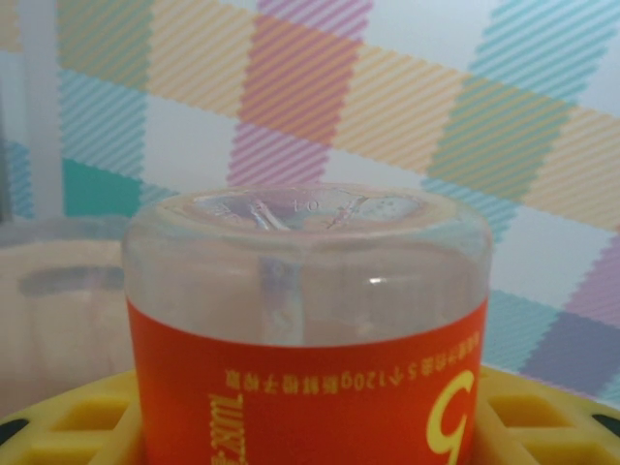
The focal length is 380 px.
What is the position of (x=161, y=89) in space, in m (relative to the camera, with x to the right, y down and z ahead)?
(-0.130, -0.131, 0.342)

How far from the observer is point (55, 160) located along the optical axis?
0.389 meters

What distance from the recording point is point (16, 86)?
36.2cm

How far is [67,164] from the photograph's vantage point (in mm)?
389

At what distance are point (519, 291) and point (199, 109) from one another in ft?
1.148

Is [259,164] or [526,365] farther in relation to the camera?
[526,365]

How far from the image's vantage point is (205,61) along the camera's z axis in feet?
1.069

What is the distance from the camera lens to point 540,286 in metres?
0.363

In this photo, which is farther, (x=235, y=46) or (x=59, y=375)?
(x=59, y=375)

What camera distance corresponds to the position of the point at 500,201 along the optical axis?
1.103 feet

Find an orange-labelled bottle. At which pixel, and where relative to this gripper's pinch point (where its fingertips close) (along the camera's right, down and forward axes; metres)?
(308,320), offset (0.000, -0.024, -0.045)

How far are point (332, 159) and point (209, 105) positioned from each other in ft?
0.397

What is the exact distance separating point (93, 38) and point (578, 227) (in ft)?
1.513

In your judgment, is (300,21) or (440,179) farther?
(440,179)

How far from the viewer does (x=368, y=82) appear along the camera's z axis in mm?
313

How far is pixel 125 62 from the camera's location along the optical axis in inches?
13.26

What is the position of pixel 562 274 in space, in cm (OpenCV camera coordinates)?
(24.3, 3.9, 35.5)

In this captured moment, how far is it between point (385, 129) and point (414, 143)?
2.8 centimetres
